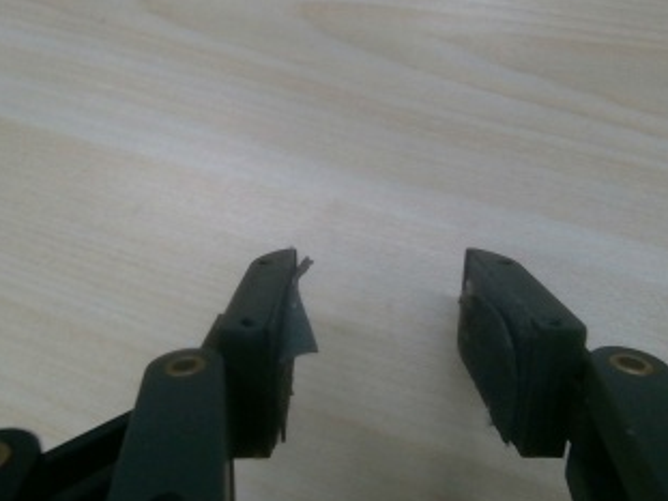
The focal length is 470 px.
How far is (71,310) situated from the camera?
140 millimetres

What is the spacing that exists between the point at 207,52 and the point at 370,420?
0.126 metres

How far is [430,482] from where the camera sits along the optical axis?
0.113 meters

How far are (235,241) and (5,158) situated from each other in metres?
0.090

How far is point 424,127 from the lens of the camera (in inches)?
5.35

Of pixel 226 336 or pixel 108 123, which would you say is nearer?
pixel 226 336

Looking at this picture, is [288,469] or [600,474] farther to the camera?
[288,469]

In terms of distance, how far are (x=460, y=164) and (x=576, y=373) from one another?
0.075 metres

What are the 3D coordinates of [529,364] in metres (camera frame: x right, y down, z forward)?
(0.030, 0.017, 0.070)

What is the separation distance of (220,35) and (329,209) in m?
0.074

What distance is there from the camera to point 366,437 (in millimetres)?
118

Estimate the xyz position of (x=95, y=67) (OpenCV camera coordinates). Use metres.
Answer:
(-0.082, -0.063, 0.162)

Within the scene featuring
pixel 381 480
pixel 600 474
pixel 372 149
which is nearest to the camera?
pixel 600 474

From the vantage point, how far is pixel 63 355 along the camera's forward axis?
0.448 ft

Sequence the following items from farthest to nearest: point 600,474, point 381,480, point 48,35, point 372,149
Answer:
point 48,35
point 372,149
point 381,480
point 600,474

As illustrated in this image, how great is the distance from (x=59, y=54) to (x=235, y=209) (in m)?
0.093

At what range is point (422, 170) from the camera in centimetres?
13.3

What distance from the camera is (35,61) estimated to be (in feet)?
0.547

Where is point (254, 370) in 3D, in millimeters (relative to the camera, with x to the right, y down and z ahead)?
(-12, 18, 71)

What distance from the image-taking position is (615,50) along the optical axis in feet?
0.435

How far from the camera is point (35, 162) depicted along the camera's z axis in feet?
0.510

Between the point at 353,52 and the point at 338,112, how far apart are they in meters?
0.021
